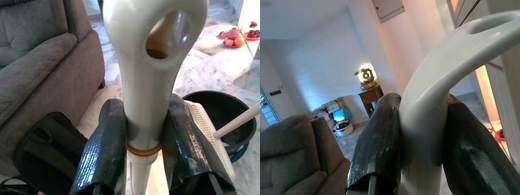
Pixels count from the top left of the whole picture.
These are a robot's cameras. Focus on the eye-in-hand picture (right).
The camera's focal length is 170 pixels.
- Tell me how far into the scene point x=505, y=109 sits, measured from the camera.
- 93.8 cm.
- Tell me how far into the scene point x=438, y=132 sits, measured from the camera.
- 6.4 cm.
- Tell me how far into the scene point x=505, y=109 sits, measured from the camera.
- 95.4 cm.
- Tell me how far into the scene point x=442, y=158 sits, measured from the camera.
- 7.0 cm.
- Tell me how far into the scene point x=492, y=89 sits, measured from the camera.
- 105.6 cm.
